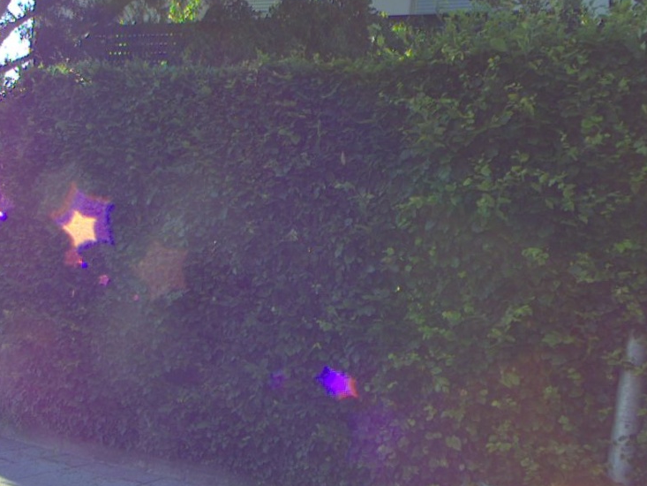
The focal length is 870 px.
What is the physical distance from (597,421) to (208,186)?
276 cm

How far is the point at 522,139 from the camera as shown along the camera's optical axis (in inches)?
206

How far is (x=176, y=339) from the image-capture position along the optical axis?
608cm

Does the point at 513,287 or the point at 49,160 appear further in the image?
the point at 49,160

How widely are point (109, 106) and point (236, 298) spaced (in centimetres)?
168

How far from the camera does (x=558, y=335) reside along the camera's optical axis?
519cm

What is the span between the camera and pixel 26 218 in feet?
21.0

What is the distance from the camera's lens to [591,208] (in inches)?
201

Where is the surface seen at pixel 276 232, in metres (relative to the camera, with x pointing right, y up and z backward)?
(-0.31, 0.06, -5.76)

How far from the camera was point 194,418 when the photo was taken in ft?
20.4

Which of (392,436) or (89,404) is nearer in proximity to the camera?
(392,436)

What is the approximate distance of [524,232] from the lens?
206 inches

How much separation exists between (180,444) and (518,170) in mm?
2876

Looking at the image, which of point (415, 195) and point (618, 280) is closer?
point (618, 280)

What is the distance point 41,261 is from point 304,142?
2156mm

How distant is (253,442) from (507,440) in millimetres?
1652

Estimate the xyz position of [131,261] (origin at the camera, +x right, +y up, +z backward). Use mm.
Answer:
(-1371, -121, -6130)

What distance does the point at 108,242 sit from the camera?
6154mm

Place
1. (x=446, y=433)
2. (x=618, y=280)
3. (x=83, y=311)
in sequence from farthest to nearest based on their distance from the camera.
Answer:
1. (x=83, y=311)
2. (x=446, y=433)
3. (x=618, y=280)

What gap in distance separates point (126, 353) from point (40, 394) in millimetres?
938

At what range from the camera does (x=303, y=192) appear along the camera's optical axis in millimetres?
5709

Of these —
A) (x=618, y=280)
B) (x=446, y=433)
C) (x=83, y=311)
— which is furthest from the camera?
(x=83, y=311)

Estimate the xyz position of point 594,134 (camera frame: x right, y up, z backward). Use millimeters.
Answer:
(1430, 546, -5125)
